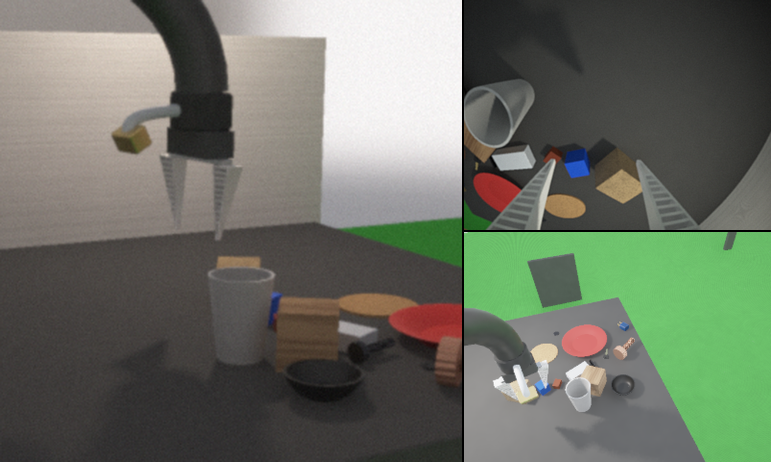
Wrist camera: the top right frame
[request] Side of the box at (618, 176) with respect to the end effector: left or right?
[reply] right
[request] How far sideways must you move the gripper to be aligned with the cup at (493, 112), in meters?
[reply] 0.139 meters left
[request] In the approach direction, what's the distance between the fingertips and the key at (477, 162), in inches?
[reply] about 4.0 inches
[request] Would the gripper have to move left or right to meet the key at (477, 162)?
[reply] left
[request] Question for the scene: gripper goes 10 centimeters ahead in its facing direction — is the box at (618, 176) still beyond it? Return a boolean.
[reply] false
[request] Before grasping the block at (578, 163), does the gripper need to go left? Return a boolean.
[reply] true
